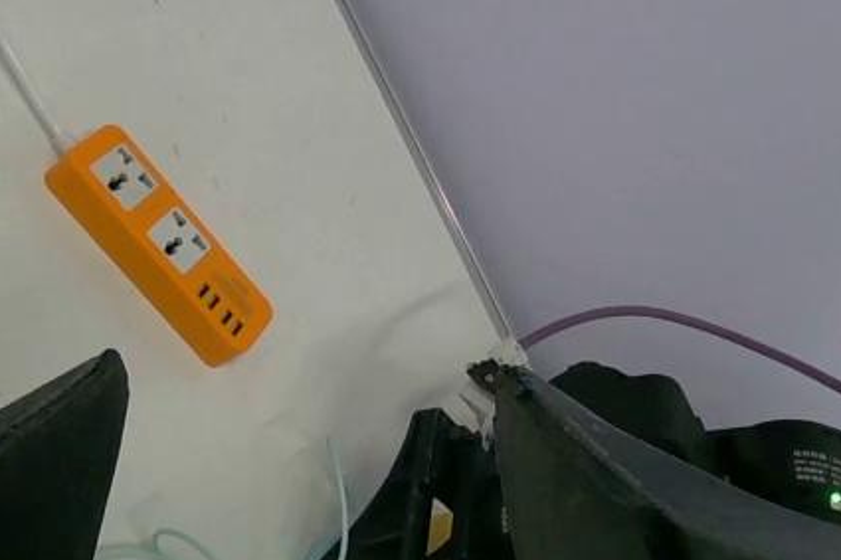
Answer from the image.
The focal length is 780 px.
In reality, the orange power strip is 55 mm wide.
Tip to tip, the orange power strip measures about 157 mm.
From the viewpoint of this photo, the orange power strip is 447 mm away.
